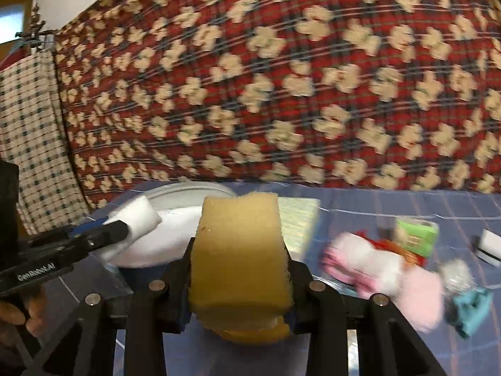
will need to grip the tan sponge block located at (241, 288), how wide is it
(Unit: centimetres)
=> 4.0 cm
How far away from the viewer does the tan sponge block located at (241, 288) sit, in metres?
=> 0.076 m
